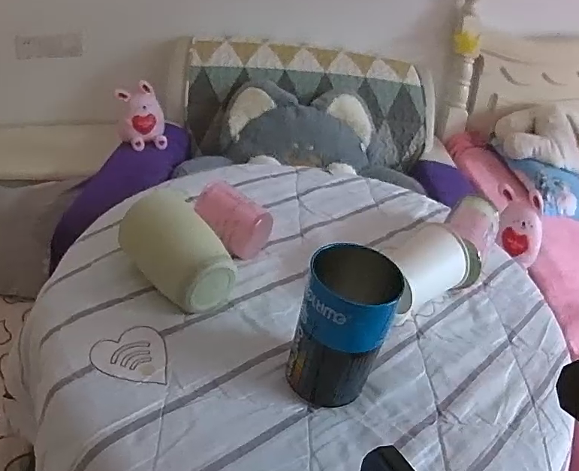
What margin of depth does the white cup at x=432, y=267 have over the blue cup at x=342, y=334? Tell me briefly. Depth difference is 0.14 m.
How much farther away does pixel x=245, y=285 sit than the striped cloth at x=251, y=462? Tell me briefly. Estimated 0.16 m.
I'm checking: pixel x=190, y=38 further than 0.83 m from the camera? Yes.
